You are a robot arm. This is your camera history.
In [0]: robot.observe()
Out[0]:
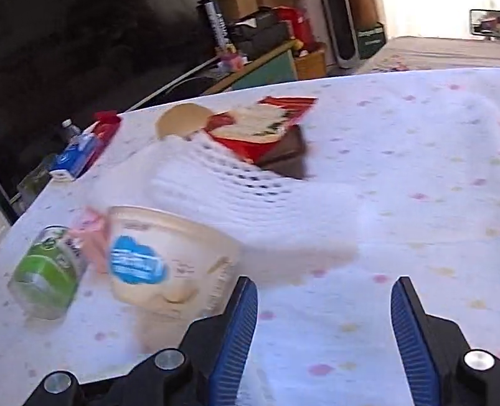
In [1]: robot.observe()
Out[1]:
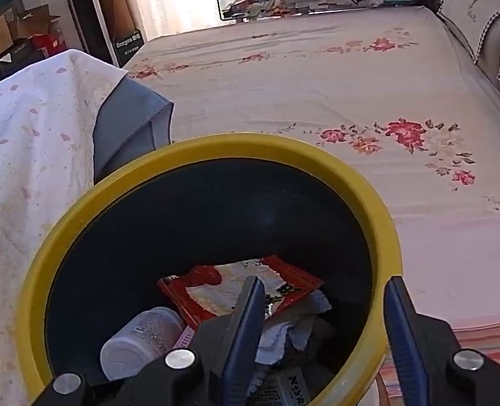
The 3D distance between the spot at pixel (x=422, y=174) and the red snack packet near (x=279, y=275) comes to two feet.
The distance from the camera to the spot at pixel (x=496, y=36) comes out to three feet.
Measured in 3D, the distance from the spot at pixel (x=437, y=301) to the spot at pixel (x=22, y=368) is two feet.
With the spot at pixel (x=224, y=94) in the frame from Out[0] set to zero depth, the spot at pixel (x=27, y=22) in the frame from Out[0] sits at three feet.
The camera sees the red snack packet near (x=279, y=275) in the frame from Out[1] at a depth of one foot.
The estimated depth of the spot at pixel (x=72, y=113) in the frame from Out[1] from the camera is one foot.
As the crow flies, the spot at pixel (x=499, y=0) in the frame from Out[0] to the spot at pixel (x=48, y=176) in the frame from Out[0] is nine feet.
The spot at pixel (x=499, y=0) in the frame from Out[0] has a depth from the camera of six feet.
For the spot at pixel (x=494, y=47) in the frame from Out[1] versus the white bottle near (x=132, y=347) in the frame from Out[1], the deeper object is the spot at pixel (x=494, y=47) in the frame from Out[1].
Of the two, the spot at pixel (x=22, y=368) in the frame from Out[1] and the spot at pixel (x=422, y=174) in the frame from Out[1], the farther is the spot at pixel (x=422, y=174) in the frame from Out[1].
